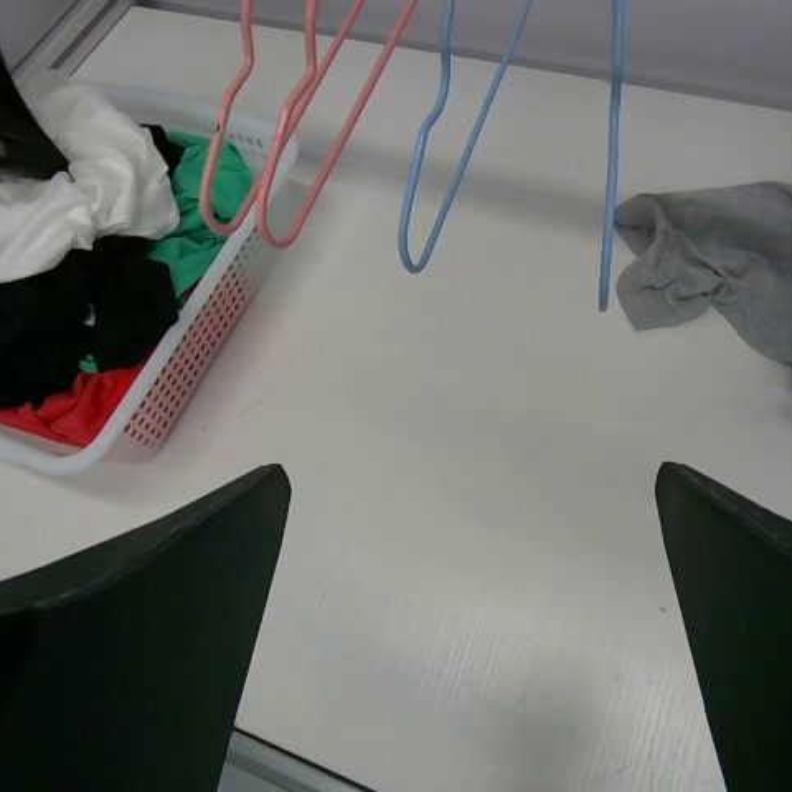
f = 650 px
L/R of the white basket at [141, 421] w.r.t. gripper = Left
